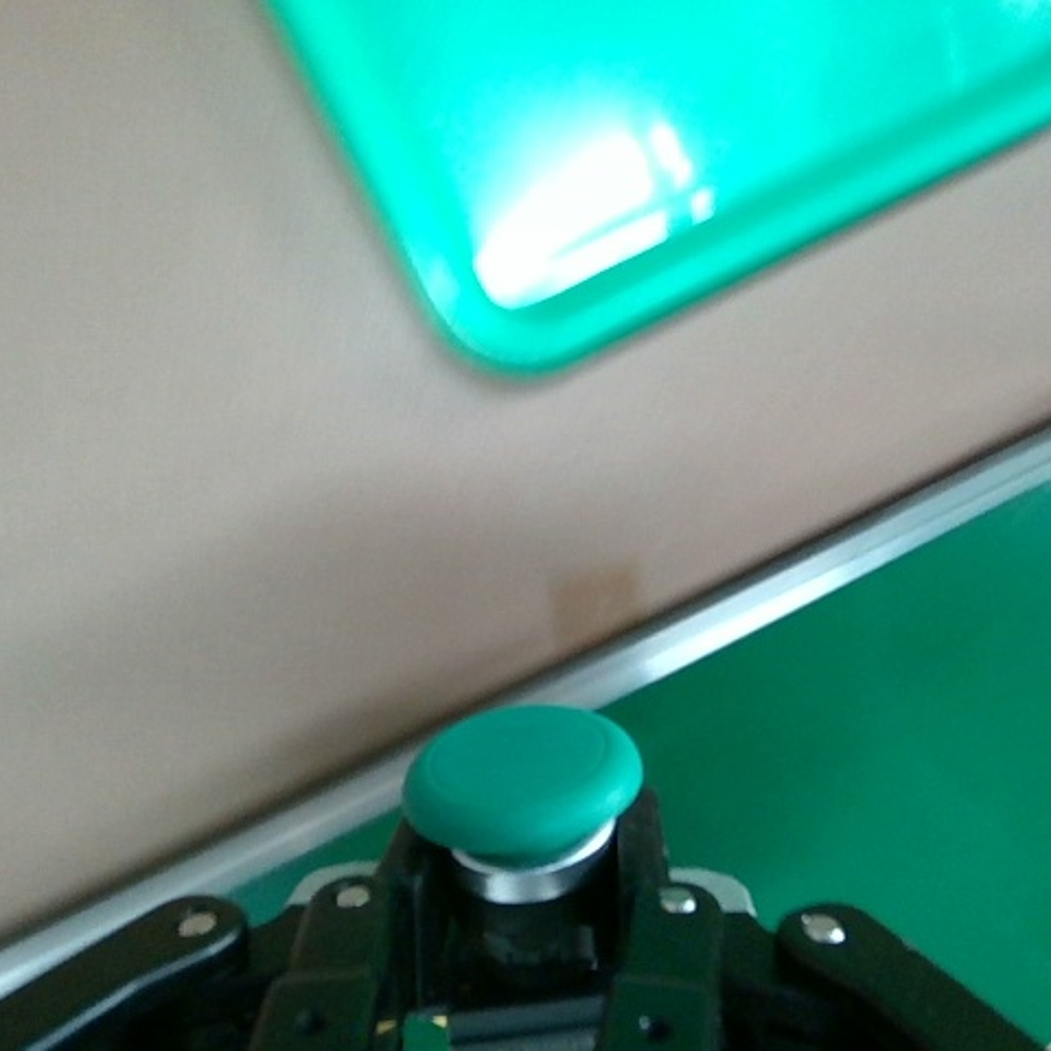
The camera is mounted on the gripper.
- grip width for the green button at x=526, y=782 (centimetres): 3.8
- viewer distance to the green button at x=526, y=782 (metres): 0.134
